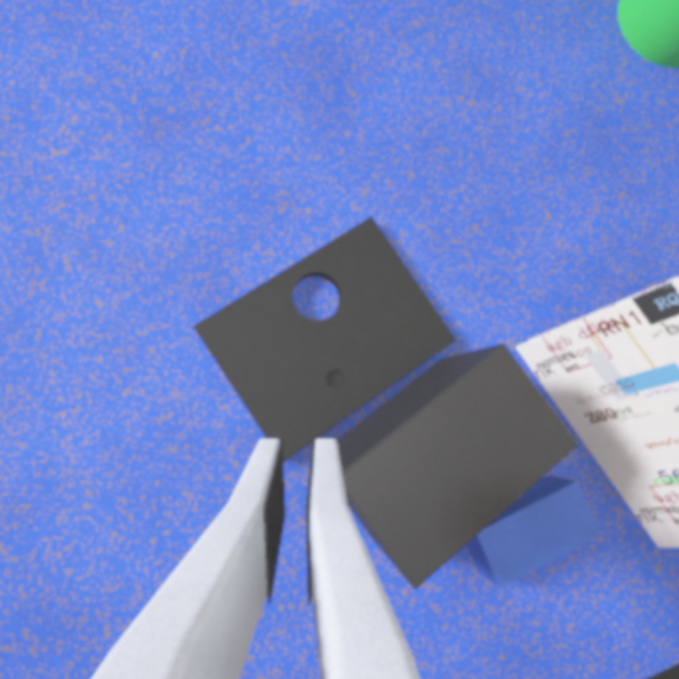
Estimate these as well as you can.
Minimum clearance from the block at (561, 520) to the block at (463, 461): 22 millimetres
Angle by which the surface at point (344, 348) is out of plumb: 90 degrees
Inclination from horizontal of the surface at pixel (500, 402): 0 degrees
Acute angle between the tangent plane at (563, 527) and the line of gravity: 90 degrees
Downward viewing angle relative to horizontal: 77 degrees
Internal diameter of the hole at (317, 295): 26 millimetres
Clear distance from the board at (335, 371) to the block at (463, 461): 4 millimetres
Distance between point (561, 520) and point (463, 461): 93 millimetres
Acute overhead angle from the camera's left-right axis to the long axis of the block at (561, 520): 23 degrees
